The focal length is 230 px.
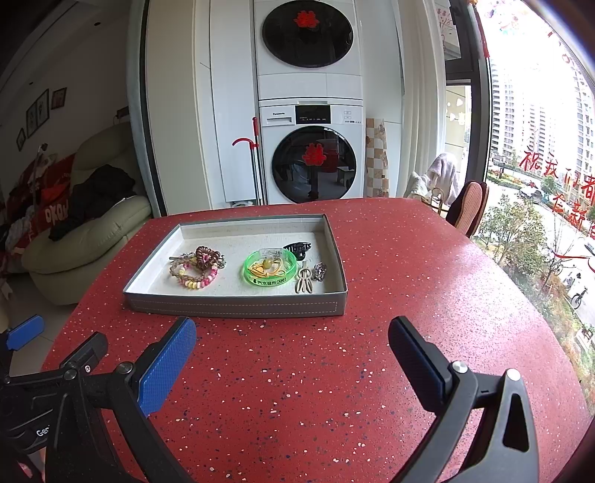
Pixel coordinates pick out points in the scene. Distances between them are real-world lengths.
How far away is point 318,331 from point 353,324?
0.133 feet

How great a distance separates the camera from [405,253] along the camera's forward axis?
1.146 feet

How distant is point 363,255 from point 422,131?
1033mm

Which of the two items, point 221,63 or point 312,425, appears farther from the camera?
point 221,63

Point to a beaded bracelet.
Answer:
(195, 279)

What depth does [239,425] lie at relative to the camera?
0.491 feet

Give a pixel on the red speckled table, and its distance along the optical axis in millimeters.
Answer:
(297, 389), 181 millimeters

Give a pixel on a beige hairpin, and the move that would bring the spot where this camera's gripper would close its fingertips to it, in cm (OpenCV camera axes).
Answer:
(304,280), offset (1.6, -0.1, 17.2)

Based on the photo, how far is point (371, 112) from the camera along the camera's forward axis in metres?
1.20

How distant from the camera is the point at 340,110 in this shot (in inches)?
42.48

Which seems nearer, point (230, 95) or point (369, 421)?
point (369, 421)

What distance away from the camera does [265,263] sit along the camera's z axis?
326 millimetres

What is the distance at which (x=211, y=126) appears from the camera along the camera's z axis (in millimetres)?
1066

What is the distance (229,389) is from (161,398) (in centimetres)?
14.2

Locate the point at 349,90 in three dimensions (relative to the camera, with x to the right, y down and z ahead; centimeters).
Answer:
(32.5, -91.2, 101.1)

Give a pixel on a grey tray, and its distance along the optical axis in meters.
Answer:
(231, 306), 0.246 meters

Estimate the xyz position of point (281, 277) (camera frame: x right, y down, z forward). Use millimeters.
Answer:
(-12, 31, 296)

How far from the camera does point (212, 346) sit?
224mm

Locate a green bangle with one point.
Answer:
(269,268)

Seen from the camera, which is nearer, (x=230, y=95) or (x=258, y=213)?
(x=258, y=213)

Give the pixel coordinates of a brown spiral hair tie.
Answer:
[206, 256]

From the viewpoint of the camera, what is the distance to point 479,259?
0.31m

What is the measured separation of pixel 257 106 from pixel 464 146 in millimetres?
1354
